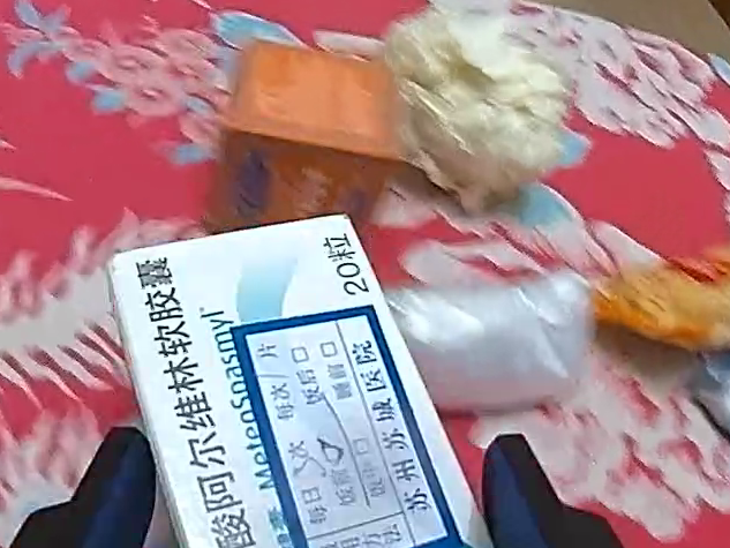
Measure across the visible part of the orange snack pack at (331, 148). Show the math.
True span ≈ 4.8 cm
Opposite edges: (222, 133), (400, 158)
Apparent span = √((400 - 222)² + (158 - 133)²) = 180 px
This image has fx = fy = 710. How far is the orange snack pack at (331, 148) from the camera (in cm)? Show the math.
Distance from the camera = focal length × true span / apparent span = 710 × 4.8 / 180 = 18.9 cm
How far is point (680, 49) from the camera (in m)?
0.38
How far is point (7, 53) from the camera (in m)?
0.25
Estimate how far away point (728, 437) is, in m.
0.21
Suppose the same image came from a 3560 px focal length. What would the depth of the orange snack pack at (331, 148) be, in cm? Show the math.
Distance from the camera = focal length × true span / apparent span = 3560 × 4.8 / 180 = 94.9 cm
